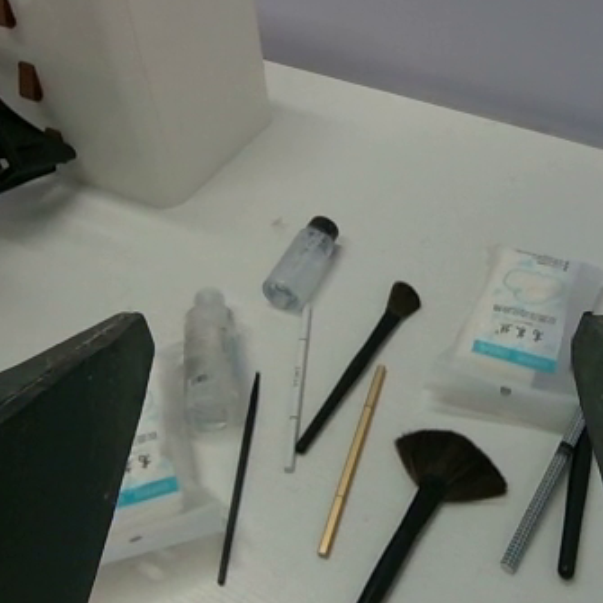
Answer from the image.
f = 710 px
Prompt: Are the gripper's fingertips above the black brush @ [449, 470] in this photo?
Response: yes

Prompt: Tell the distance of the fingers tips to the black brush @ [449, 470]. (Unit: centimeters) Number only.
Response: 36.9

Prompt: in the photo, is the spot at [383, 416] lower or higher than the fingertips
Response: lower

